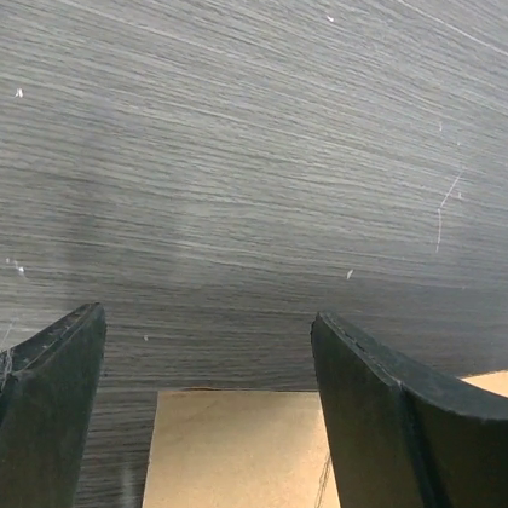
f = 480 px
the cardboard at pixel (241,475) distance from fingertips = 6.8 centimeters
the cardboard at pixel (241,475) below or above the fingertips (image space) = below
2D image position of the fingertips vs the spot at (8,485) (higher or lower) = higher
